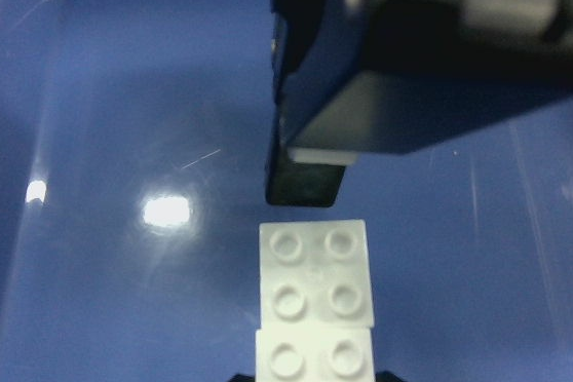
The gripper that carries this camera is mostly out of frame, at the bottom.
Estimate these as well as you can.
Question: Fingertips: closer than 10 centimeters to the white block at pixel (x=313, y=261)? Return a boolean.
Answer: True

